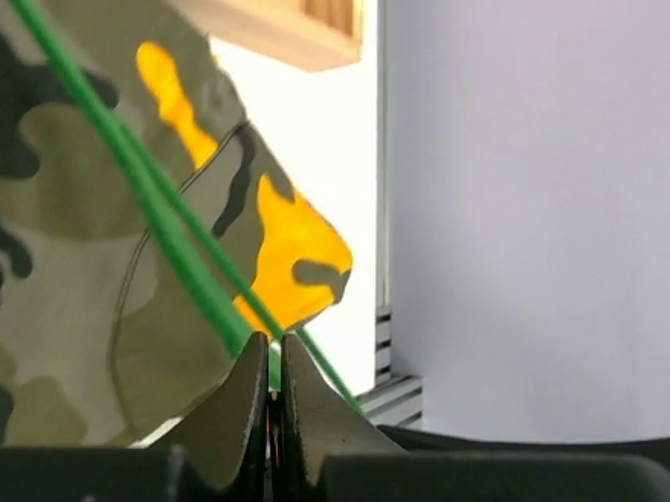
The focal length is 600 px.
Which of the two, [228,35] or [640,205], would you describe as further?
[640,205]

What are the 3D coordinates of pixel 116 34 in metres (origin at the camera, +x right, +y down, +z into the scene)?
(-0.092, -0.091, 0.249)

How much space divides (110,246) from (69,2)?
0.332 ft

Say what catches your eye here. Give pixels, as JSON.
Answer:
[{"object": "green hanger", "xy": [135, 168]}]

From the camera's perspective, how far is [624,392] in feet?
2.00

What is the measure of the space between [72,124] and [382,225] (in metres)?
0.45

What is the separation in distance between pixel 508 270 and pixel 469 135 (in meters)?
0.16

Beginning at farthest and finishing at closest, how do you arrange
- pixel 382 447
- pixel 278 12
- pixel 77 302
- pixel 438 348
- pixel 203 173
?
pixel 438 348 → pixel 278 12 → pixel 203 173 → pixel 77 302 → pixel 382 447

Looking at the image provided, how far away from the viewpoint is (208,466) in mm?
73

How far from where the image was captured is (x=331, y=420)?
9.5 centimetres

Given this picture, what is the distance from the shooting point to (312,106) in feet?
1.75

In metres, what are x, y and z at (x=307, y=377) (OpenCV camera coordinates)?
(-0.006, 0.025, 0.118)

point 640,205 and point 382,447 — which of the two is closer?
point 382,447

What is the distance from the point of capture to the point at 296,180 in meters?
0.52

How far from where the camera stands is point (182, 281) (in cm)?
28.4

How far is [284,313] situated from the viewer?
33.0 centimetres

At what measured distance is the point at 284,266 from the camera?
1.056ft

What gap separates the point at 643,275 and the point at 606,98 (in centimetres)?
17.6
